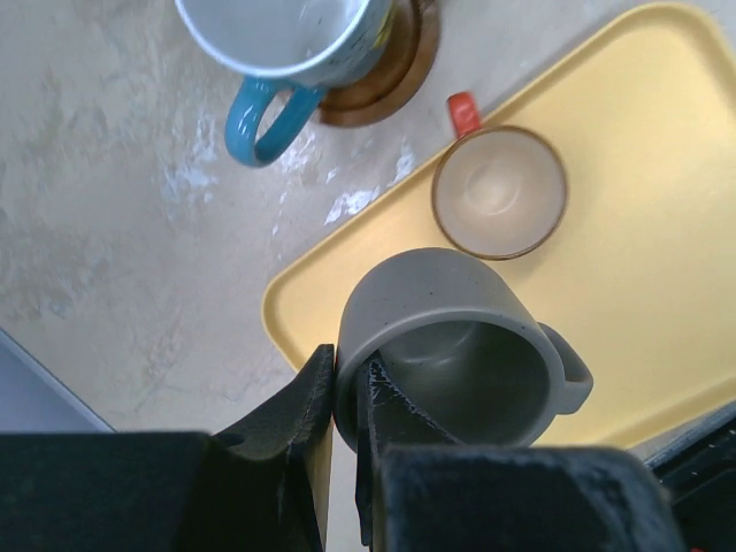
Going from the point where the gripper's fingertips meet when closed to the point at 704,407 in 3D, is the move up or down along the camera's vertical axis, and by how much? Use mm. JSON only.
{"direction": "down", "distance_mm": 53}

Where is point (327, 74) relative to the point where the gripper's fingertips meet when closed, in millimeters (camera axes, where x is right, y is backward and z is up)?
(-10, -30, 107)

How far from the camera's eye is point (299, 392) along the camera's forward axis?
0.100 metres

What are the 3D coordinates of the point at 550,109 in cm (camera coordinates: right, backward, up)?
(10.0, -25.2, 9.6)

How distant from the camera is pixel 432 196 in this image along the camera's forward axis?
22.4 cm

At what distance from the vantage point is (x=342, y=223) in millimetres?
295

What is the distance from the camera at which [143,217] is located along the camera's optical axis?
1.055 feet

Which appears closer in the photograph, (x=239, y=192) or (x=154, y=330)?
(x=239, y=192)

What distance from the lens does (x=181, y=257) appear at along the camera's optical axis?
12.76 inches

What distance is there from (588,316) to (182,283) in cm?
28.1

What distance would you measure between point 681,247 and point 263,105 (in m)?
0.242

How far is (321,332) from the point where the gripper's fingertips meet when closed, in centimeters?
16.9

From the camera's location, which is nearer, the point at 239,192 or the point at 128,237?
the point at 239,192

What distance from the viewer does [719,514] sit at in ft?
0.946

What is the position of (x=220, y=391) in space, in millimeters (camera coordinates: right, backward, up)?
(-120, -348, -87)

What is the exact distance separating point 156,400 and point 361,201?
23.7 centimetres

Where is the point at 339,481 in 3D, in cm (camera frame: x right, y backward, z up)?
(-0.9, -11.5, -5.2)

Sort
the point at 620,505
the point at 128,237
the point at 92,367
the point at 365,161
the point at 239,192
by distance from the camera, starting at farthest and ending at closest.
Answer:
the point at 92,367 → the point at 128,237 → the point at 239,192 → the point at 365,161 → the point at 620,505

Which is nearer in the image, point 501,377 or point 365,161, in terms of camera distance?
point 501,377

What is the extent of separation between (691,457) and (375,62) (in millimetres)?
313

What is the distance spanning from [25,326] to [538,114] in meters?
0.423

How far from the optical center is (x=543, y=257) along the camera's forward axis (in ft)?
0.897

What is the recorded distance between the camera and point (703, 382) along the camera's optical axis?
273 mm

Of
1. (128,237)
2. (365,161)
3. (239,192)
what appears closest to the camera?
(365,161)

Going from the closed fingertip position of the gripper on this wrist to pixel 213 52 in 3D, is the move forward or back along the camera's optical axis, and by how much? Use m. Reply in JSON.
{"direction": "forward", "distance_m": 0.021}

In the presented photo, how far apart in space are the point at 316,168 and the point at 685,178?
21.6 cm

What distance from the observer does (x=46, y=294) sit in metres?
0.357
